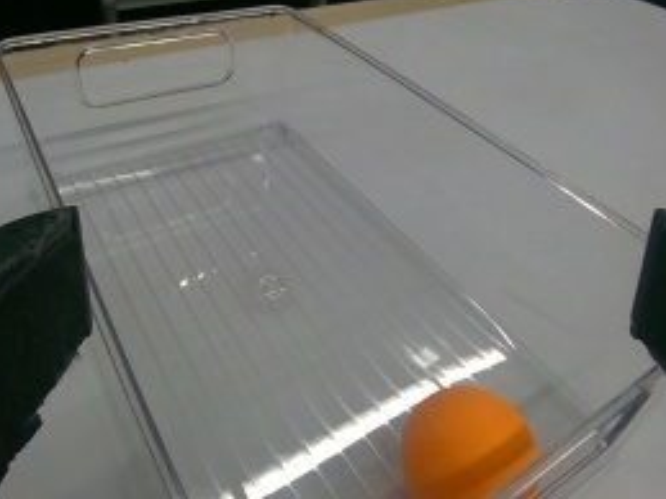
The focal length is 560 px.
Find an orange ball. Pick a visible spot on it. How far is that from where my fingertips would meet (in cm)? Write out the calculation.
Where the fingertips would meet: at (358, 227), depth ≈ 11.4 cm
Orange ball: at (469, 441), depth ≈ 16.1 cm
Ahead = object depth - fingertip depth = 16.1 - 11.4 = 4.7 cm
Right of the fingertips ≈ 3.6 cm
Down from the fingertips ≈ 6.5 cm
Distance = √(ahead² + right² + down²) = √(4.7² + 3.6² + 6.5²) = 8.8 cm
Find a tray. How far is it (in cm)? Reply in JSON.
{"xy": [345, 261], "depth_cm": 27.4}
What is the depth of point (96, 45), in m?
0.283
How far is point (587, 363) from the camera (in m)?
0.231
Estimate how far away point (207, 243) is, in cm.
27.6
